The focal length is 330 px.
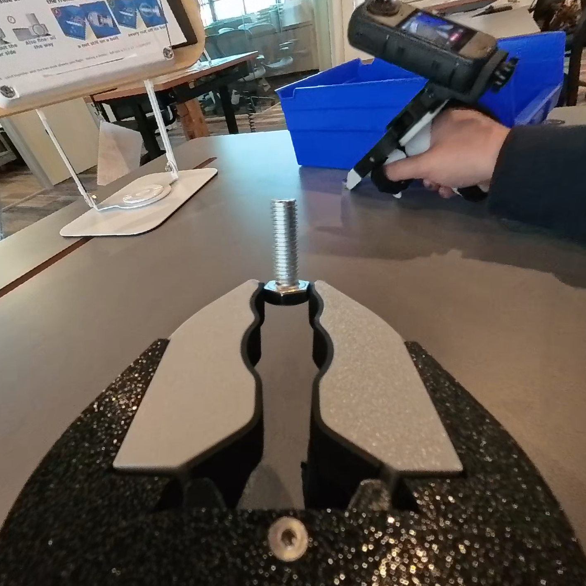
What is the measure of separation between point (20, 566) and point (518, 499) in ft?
0.267

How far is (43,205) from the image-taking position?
10.128ft

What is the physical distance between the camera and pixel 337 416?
0.237 feet

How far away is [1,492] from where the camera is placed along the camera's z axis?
0.177 metres

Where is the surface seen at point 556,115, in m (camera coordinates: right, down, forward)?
(0.385, -0.259, 0.510)

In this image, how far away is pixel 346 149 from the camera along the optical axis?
453 mm

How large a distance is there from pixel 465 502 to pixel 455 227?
0.301m

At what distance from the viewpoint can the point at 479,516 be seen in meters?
0.056

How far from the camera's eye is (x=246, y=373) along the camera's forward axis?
0.083 m

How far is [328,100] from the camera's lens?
0.421m

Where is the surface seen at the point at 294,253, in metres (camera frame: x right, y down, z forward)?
(0.000, -0.014, 0.122)

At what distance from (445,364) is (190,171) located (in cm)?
53.9

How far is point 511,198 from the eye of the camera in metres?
0.276

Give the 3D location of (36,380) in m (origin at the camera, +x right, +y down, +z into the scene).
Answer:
(-0.194, 0.066, 0.243)

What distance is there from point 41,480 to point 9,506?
0.174 meters

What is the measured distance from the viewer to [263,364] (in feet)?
0.725
